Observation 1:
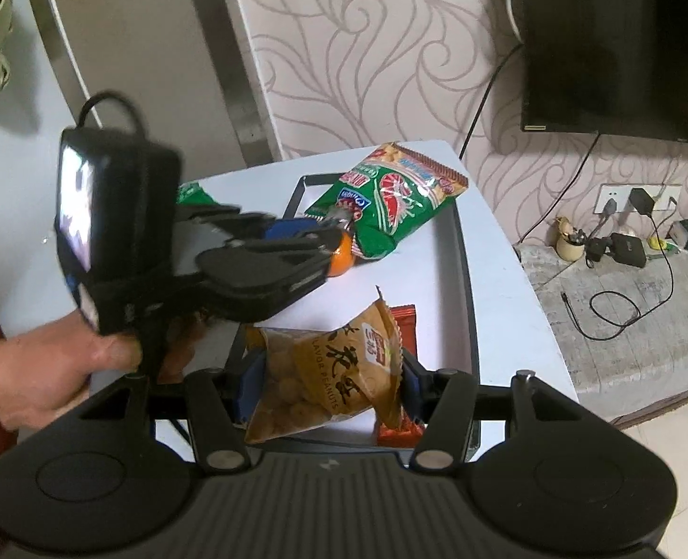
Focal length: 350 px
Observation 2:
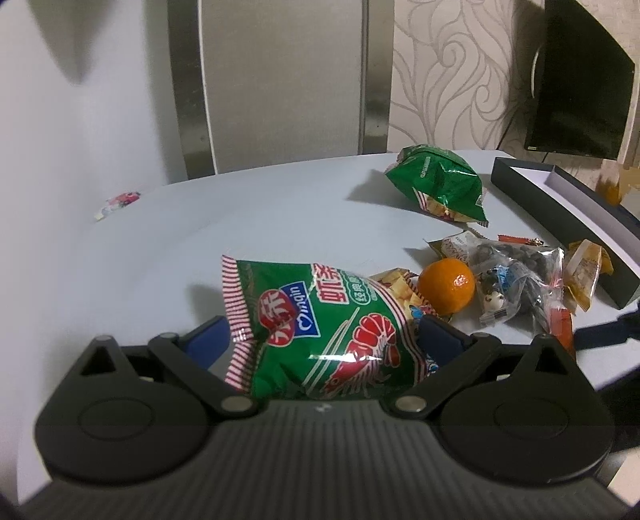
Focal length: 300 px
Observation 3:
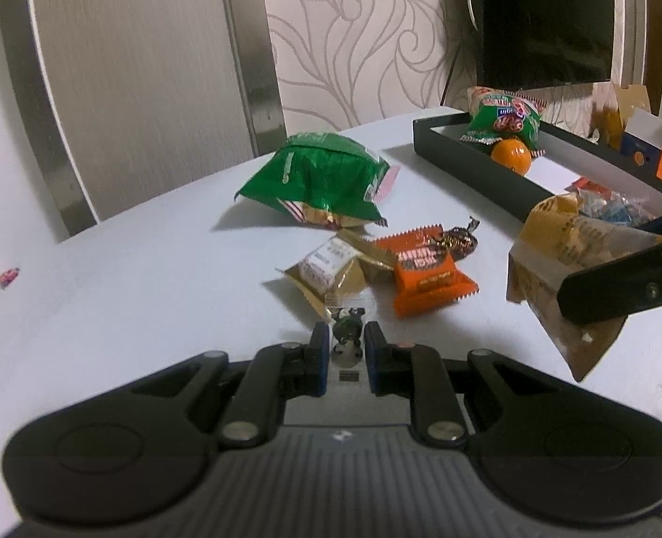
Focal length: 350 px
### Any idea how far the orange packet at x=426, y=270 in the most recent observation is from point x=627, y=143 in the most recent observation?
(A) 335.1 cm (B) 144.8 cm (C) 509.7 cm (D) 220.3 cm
(B) 144.8 cm

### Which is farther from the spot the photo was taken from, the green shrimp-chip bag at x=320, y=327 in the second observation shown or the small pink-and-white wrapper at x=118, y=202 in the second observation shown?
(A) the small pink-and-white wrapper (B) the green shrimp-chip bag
(A) the small pink-and-white wrapper

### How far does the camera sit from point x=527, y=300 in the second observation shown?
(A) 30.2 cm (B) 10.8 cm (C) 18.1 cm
(C) 18.1 cm

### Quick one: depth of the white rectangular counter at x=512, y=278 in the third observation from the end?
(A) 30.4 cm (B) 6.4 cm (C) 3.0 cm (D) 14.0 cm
(A) 30.4 cm

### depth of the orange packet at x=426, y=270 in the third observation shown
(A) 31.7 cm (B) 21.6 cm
(B) 21.6 cm

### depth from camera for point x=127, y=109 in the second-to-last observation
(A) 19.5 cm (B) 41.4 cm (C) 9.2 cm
(B) 41.4 cm

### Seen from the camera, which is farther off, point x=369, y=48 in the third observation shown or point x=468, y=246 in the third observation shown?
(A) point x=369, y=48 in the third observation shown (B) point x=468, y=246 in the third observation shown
(A) point x=369, y=48 in the third observation shown

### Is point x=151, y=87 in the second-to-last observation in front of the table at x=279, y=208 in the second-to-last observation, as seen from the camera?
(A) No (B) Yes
(A) No

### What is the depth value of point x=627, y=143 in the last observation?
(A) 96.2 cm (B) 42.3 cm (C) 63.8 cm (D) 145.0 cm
(A) 96.2 cm

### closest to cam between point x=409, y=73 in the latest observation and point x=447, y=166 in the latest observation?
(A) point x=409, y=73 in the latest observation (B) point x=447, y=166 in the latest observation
(B) point x=447, y=166 in the latest observation

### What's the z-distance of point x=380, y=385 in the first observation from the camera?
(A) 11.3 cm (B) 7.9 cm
(A) 11.3 cm

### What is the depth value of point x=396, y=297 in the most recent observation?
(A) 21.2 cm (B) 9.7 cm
(A) 21.2 cm

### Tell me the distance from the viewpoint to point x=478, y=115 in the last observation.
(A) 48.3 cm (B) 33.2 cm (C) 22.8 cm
(B) 33.2 cm

